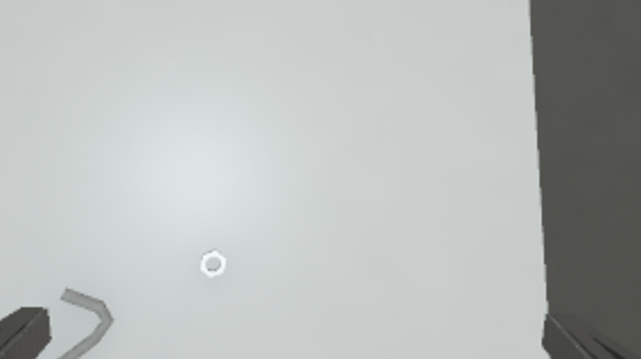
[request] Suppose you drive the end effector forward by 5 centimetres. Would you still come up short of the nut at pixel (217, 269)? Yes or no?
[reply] yes
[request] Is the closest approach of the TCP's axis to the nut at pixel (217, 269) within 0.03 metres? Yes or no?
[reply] no
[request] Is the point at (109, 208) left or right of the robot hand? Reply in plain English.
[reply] Aligning the TCP with the point at (109, 208) requires a shift to the left.
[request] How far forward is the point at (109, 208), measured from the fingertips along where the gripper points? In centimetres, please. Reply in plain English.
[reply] Along the gripper's pointing direction, the point at (109, 208) lies ahead of the fingertips by 8.7 centimetres.
